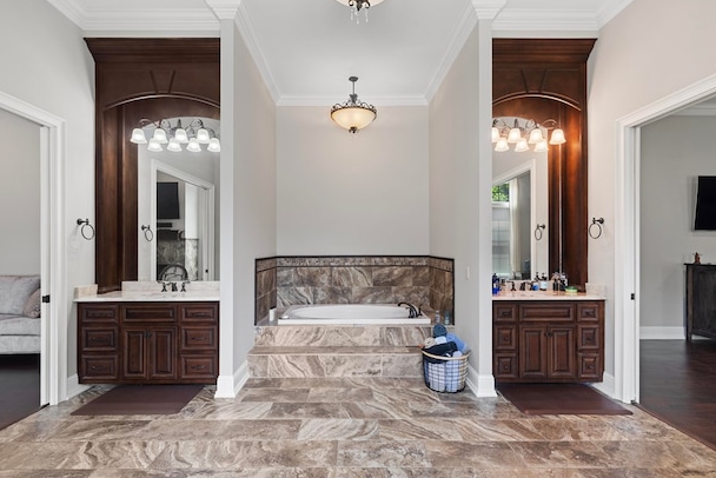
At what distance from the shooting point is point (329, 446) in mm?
2605

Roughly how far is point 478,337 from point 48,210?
3.72 meters

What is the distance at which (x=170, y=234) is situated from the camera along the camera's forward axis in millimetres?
4210

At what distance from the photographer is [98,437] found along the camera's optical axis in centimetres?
273

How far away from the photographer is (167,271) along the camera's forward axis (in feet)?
13.7

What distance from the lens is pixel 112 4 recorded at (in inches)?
137

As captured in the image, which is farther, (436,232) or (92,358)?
(436,232)

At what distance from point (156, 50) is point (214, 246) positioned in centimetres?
191

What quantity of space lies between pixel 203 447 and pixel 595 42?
462 centimetres

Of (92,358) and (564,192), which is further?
(564,192)

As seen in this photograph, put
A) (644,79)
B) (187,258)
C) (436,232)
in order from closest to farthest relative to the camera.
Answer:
1. (644,79)
2. (187,258)
3. (436,232)

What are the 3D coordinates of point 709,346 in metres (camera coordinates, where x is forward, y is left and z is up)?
(5.17, -4.38, -1.35)

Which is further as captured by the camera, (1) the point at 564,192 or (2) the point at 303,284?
(2) the point at 303,284

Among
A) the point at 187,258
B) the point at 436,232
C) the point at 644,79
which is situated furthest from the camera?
the point at 436,232

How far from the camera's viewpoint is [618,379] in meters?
3.46

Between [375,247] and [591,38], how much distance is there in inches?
128

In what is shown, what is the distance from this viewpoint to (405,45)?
4.08 m

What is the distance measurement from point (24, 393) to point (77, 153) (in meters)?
2.13

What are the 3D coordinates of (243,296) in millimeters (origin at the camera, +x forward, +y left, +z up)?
(3810, 1074, -535)

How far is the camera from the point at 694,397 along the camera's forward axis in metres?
3.48

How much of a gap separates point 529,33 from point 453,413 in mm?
3368

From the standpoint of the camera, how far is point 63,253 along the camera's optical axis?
11.1 feet

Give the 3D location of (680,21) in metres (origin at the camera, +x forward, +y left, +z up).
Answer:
(2.85, -2.21, 1.49)
